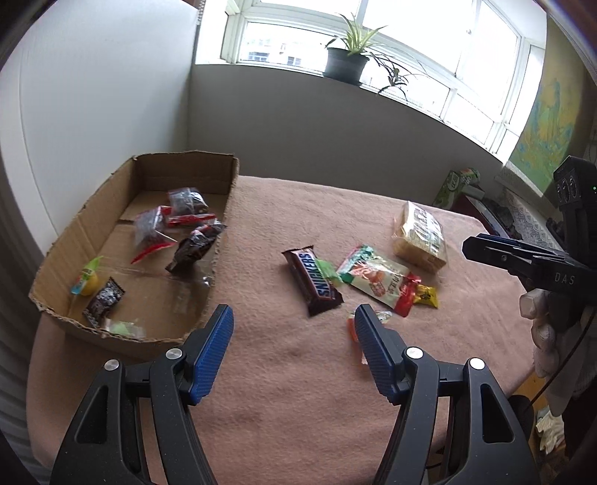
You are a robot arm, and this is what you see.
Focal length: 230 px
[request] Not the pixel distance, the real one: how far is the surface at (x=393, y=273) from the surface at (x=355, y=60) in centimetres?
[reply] 69.3
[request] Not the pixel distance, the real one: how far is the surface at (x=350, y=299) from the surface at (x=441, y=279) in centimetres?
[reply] 16.5
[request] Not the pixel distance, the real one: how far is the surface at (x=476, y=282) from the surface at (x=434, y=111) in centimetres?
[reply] 167.2
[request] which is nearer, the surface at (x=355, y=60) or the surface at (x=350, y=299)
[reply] surface at (x=350, y=299)
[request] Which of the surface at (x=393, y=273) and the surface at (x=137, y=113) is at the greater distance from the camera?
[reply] surface at (x=137, y=113)
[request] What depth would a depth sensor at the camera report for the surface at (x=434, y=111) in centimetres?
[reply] 129.1
